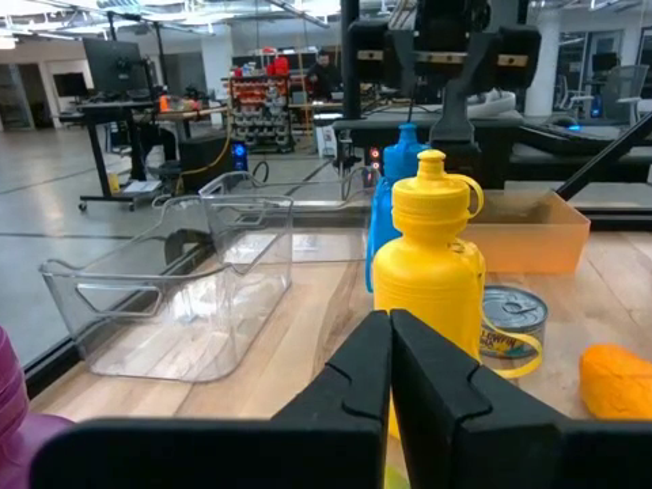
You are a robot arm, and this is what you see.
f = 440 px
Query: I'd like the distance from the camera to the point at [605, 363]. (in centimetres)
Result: 30.3 centimetres
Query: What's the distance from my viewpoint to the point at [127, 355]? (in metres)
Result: 0.390 metres
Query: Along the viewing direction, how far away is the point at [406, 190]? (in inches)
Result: 10.0 inches
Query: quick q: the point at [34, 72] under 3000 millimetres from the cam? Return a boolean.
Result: false
